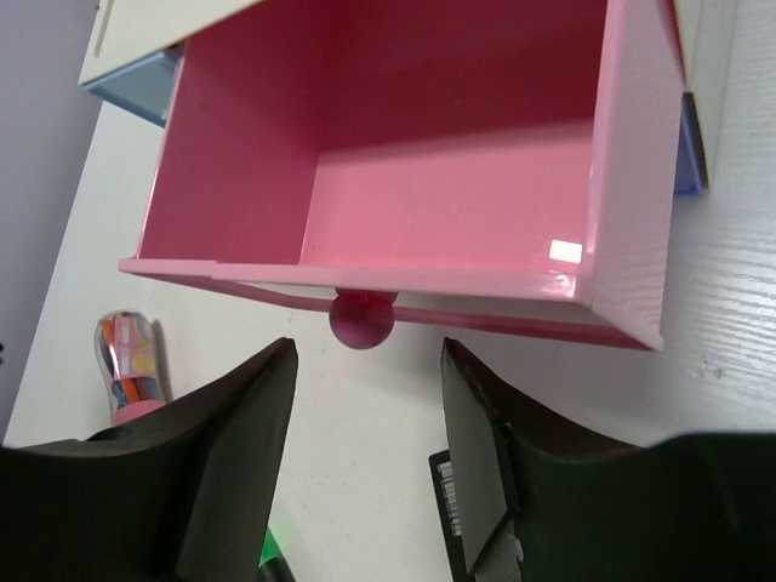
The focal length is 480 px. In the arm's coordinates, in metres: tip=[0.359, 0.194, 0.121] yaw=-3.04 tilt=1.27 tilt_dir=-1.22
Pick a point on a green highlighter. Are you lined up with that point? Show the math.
Green highlighter: pixel (273, 554)
Going straight down, the gripper lands at: (368, 351)
Offset right in the image ≈ -0.160 m
Offset up in the image ≈ -0.095 m
Image right, in the arm's axes = (cos(yaw), sin(yaw)) = (cos(-3.04), sin(-3.04)) = (-0.995, -0.101)
Image up, in the arm's axes = (-sin(yaw), cos(yaw)) = (0.101, -0.995)
Move = offset right × image right + offset up × image up = -0.160 × (-0.995, -0.101) + (-0.095) × (0.101, -0.995) = (0.150, 0.111) m
Target = tip + move = (0.359, 0.194) + (0.150, 0.111) = (0.509, 0.305) m
Length of the move = √(0.150² + 0.111²) = 0.187 m
Lined up (within 0.02 m)? 0.187 ≥ 0.02, so no
